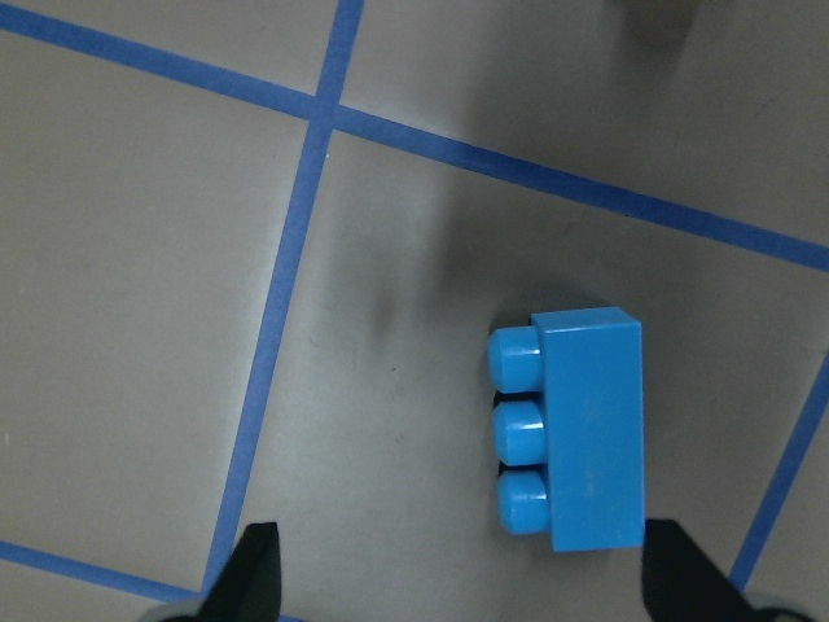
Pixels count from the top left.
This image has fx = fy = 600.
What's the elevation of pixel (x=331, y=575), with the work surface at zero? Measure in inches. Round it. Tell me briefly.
Its height is 0 in.
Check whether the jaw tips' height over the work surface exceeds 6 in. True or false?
False
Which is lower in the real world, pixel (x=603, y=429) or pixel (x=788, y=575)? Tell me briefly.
It's pixel (x=788, y=575).
